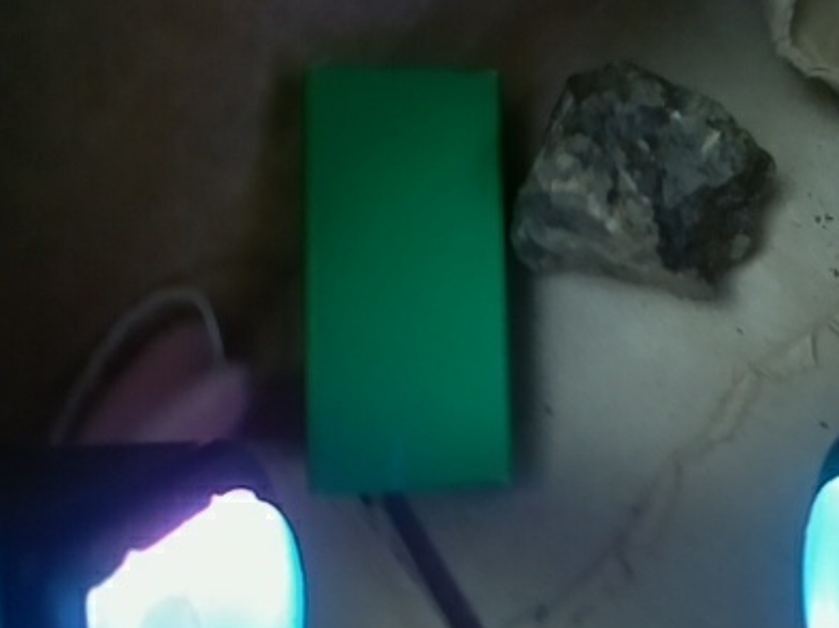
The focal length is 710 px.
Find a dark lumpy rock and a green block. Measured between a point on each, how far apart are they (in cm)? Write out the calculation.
Dark lumpy rock: pixel (642, 175), depth ≈ 8.9 cm
Green block: pixel (409, 277), depth ≈ 9.9 cm
Difference in the image plane ≈ 3.4 cm
Depth difference = 9.9 − 8.9 = 1.0 cm
Distance = √(difference in the image plane² + depth difference²) = √(3.4² + 1.0²) = 3.5 cm
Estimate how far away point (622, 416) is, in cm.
10.7
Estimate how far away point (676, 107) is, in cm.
9.4
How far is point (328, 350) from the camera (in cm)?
9.6
